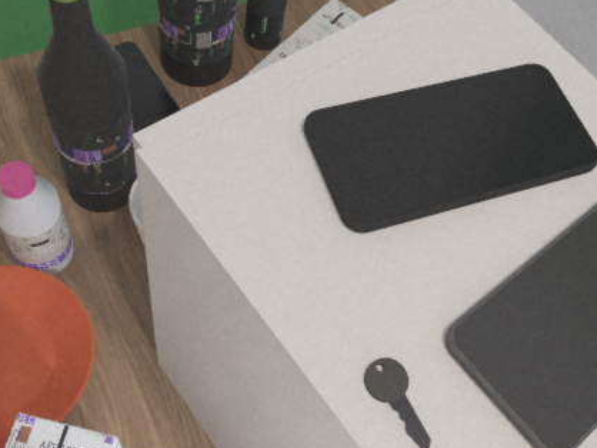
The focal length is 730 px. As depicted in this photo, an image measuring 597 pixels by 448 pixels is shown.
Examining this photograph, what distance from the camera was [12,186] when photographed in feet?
2.009

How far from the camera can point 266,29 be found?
0.875 meters

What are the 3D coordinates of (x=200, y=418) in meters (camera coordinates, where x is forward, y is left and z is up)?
(0.665, 0.090, -0.179)

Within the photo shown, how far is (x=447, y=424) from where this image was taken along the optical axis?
0.332 metres

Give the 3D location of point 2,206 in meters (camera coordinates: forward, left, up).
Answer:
(0.634, 0.259, 0.016)

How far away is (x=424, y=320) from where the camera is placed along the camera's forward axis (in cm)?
35.5

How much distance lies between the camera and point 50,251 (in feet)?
2.280

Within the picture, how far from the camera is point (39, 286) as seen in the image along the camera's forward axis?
0.708 metres

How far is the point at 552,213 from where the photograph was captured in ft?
1.295

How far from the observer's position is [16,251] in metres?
0.689

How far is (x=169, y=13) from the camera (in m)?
0.775
